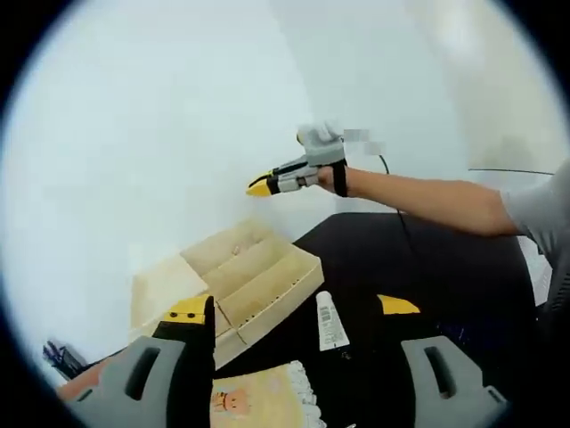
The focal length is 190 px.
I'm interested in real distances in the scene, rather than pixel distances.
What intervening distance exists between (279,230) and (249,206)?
0.13 meters

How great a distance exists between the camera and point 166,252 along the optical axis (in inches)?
13.90

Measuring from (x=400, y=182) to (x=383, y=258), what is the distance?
0.20 meters

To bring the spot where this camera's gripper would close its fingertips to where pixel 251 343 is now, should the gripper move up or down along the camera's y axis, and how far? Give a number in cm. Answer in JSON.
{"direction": "down", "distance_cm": 17.4}

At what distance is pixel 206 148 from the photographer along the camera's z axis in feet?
1.34

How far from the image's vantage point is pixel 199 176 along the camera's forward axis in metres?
0.40

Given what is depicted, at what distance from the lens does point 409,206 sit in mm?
260

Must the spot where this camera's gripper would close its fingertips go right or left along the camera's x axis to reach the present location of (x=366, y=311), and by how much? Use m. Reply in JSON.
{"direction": "right", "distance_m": 0.138}

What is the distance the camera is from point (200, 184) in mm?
408

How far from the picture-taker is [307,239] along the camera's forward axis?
0.61m

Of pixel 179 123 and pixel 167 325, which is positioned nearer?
pixel 167 325

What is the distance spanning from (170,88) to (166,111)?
0.07 m

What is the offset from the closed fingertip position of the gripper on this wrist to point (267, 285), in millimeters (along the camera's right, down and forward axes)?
(-39, 96, 239)

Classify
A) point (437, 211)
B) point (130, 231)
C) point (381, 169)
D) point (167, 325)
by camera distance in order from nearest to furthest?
point (167, 325), point (437, 211), point (130, 231), point (381, 169)

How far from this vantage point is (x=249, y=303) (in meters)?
0.34

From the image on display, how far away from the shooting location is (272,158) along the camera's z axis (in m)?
0.55

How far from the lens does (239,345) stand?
249 millimetres

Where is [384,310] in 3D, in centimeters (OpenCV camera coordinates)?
(4.9, 5.0, 7.9)

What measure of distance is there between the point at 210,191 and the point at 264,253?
19.6 cm

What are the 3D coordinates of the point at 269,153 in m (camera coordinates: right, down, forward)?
(-0.055, -0.177, 0.539)

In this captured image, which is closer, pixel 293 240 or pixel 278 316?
pixel 278 316

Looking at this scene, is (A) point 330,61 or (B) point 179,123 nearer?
(B) point 179,123

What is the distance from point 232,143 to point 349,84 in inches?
17.92

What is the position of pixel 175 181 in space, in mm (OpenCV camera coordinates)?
(-253, -72, 364)

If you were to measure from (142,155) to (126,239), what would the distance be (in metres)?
0.18

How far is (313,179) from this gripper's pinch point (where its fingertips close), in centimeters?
21.0

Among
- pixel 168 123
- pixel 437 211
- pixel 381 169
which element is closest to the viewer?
pixel 437 211
